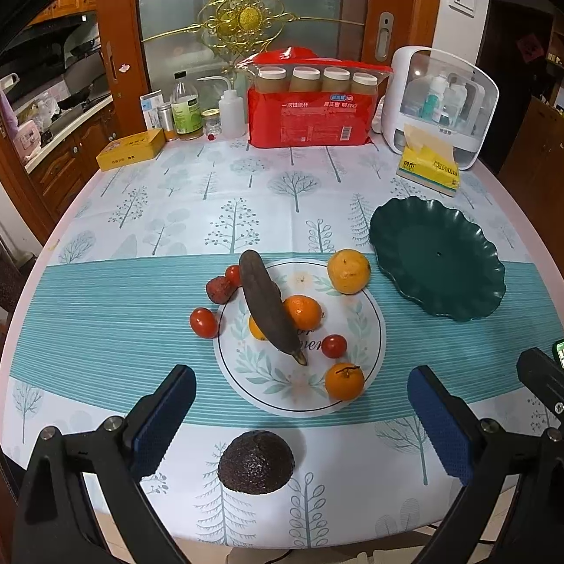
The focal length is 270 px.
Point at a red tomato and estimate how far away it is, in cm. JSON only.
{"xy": [202, 322], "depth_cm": 27.5}
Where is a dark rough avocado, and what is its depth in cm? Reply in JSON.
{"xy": [257, 463], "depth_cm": 18.2}
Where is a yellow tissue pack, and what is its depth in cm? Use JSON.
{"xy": [426, 163], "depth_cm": 44.8}
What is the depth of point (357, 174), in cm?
48.6
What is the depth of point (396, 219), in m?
0.399
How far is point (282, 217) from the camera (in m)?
0.406
